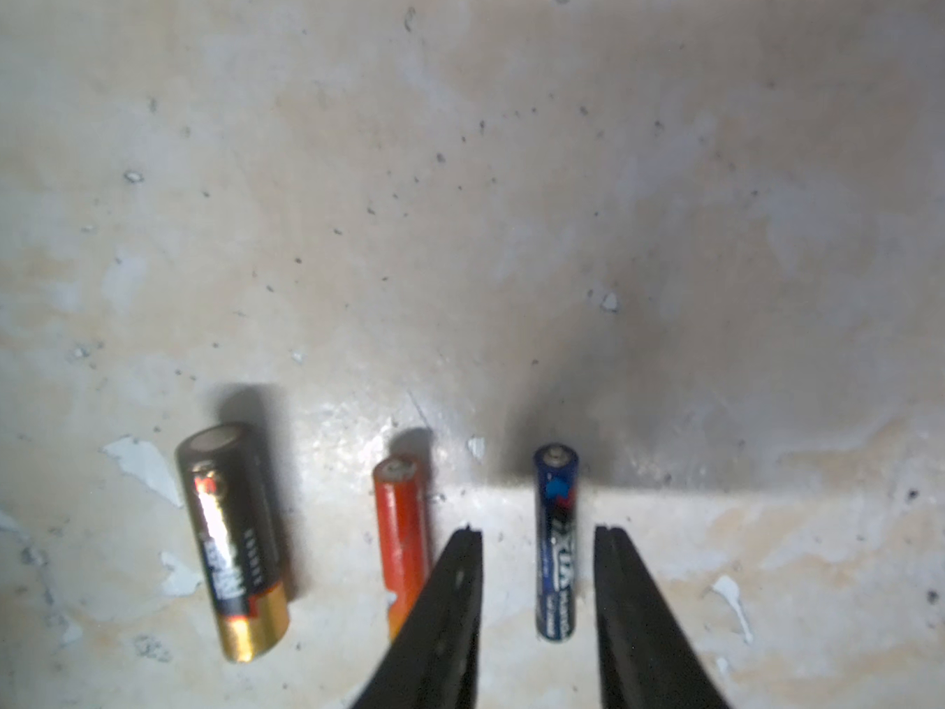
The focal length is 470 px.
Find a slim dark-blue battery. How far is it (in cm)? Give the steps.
Position in the image: (554, 543)
Edge pixels: (556, 443), (556, 641)
Span in pixels = 641 - 443 = 198 px
Physical span: about 4.3 cm
Depth = focal length * physical span / span in pixels = 470 * 4.3 / 198 = 10.2 cm
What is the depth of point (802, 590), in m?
0.11
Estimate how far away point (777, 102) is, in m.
0.09
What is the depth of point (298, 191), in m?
0.10
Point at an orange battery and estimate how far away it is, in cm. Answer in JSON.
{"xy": [400, 515], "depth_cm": 10.0}
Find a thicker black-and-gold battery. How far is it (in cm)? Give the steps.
Position in the image: (236, 543)
Edge pixels: (211, 427), (266, 651)
Span in pixels = sqrt((266 - 211)^2 + (651 - 427)^2) = 231 px
Physical span: about 4.9 cm
Depth = focal length * physical span / span in pixels = 470 * 4.9 / 231 = 10.0 cm
